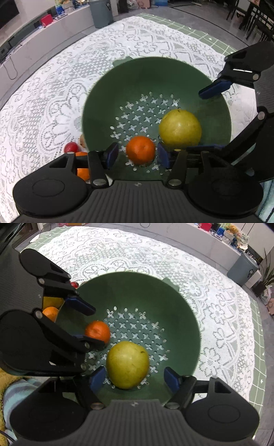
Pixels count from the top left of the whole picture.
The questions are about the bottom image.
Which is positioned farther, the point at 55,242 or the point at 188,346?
the point at 55,242

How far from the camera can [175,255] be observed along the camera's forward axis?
1.181ft

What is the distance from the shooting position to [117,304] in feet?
0.77

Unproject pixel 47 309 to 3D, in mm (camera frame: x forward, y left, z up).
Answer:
(192, 163, 53)

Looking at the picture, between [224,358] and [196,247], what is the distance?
1535 millimetres

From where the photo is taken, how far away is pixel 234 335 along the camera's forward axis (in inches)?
10.58

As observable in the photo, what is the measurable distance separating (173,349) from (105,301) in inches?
5.69

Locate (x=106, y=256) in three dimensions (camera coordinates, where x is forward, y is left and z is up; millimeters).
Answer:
(319, 84, 245)

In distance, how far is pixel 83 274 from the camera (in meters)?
0.28

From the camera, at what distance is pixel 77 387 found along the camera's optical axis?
75 mm

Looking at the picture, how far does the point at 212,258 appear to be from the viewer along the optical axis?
44.06 inches

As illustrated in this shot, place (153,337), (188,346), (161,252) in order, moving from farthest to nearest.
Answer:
(161,252)
(153,337)
(188,346)

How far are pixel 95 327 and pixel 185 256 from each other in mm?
412

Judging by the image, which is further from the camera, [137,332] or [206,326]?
[206,326]

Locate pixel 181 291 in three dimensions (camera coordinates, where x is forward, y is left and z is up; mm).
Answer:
(292, -117, 116)

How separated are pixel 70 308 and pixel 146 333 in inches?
5.64

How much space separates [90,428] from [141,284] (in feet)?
0.68

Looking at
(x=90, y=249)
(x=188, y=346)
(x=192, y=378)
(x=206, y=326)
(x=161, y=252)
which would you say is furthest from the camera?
(x=161, y=252)

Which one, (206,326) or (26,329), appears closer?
(26,329)

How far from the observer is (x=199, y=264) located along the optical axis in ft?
1.19

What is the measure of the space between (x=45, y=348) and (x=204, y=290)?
38.0cm

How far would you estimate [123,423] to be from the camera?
0.04 meters

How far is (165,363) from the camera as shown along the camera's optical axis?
212 mm
